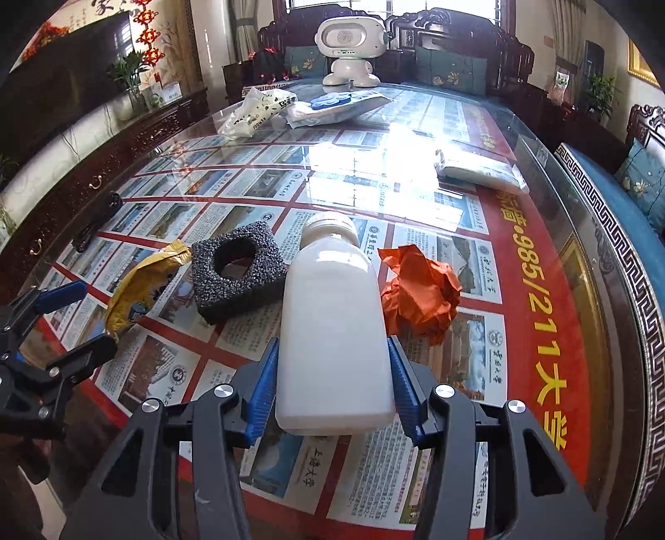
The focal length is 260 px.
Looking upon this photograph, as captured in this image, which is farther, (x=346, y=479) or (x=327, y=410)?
(x=346, y=479)

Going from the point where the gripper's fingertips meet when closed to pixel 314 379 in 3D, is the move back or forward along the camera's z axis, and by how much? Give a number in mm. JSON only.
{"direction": "back", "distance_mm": 35}

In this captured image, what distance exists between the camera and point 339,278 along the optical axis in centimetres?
12.3

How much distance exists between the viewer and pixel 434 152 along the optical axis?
33.2cm

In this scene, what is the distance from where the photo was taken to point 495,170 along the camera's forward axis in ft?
0.855

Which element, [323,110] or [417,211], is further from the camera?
[323,110]

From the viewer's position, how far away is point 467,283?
181mm

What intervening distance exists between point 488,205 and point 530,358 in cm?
18.4

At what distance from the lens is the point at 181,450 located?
11.2 centimetres

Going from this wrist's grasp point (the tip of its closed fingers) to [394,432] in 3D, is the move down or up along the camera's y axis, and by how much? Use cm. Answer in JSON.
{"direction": "down", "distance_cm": 5.0}

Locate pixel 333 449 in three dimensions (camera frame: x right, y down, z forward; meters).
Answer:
(0.002, 0.094, 0.118)

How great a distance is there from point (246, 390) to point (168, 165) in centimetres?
47.9

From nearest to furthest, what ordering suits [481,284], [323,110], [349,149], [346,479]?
1. [346,479]
2. [481,284]
3. [349,149]
4. [323,110]

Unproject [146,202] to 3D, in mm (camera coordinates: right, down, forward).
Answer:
(-278, -116, 299)

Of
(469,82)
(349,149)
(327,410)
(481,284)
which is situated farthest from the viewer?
(469,82)

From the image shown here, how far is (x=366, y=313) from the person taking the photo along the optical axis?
111 millimetres

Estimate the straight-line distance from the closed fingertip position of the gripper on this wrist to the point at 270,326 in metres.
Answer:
0.058

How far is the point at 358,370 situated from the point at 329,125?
17.73 inches

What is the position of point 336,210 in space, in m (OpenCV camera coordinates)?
(0.006, -0.066, 0.243)

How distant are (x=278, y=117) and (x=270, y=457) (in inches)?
20.04

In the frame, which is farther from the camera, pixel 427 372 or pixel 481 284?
pixel 481 284

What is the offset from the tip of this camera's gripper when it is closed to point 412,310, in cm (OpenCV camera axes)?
(4.3, -1.9, 0.5)

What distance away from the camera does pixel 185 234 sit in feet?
0.782

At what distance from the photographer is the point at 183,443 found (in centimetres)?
11.5

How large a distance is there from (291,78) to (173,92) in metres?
0.952

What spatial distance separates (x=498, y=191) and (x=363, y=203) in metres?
0.190

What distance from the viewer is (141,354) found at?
0.155 metres
